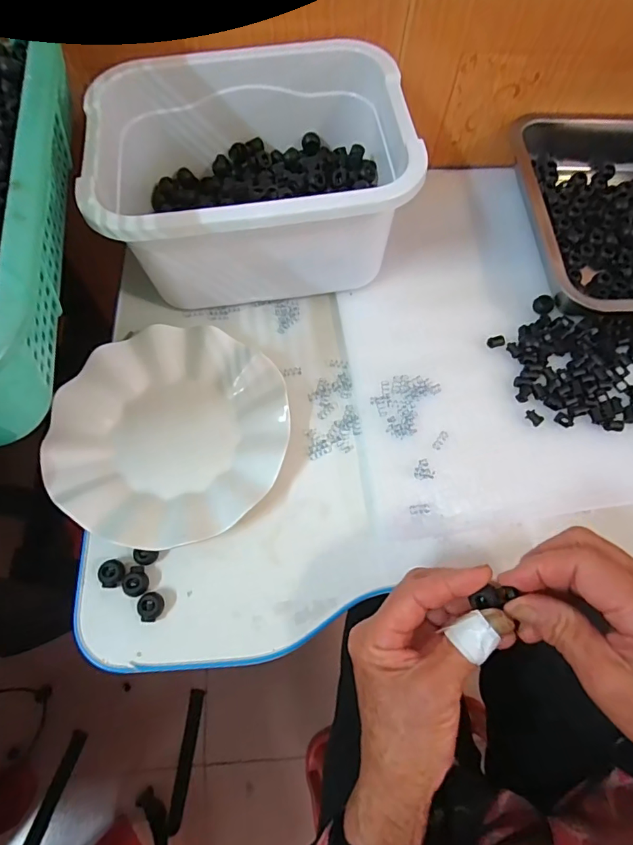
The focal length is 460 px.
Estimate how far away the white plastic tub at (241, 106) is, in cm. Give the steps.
Endpoints: (75, 181), (424, 181)
Actual size ≈ 30.2 cm
Size in the image = 424 − 75 = 349 px
Distance = focal length × actual size / size in the image = 460 × 30.2 / 349 = 39.8 cm
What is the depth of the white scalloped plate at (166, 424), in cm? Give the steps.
Endpoints: (42, 440), (289, 440)
Actual size ≈ 19.7 cm
Size in the image = 289 − 42 = 247 px
Distance = focal length × actual size / size in the image = 460 × 19.7 / 247 = 36.7 cm
